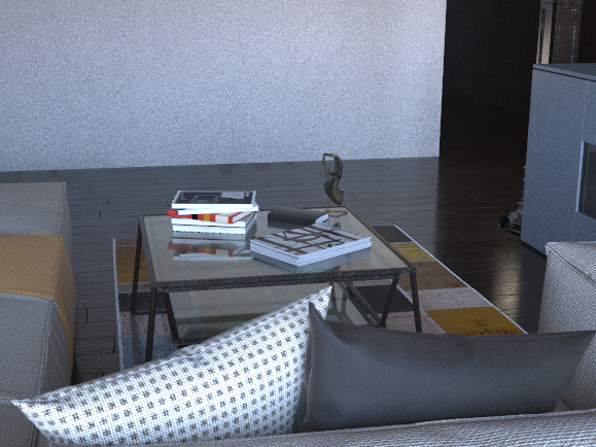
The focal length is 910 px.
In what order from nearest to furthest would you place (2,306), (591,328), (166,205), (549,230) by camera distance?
(591,328)
(2,306)
(549,230)
(166,205)

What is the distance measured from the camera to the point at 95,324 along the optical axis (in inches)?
129

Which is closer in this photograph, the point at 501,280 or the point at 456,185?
the point at 501,280

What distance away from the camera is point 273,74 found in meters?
6.05

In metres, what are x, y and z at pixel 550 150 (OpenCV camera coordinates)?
(1.11, -0.32, 4.03)

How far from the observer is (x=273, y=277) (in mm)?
2544

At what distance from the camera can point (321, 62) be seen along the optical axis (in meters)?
6.10

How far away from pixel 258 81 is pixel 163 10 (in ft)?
2.53

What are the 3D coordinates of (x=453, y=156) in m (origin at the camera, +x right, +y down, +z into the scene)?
(1.10, -0.48, 6.47)

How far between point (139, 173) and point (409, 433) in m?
4.82

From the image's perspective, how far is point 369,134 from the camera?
6.30 metres

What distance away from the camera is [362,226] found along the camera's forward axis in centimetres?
308

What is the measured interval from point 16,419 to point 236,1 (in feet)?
14.7

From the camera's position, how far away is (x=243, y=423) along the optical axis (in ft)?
4.17

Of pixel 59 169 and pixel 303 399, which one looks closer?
pixel 303 399

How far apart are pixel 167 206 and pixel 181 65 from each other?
4.31 ft

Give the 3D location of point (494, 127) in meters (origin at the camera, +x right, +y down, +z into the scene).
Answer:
(1.66, -0.81, 7.73)

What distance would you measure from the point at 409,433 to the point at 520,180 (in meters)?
4.72

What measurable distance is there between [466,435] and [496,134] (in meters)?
6.43

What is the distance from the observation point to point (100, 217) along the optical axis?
4.74 meters

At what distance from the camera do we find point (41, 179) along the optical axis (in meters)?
5.62

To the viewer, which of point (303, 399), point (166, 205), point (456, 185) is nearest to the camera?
point (303, 399)
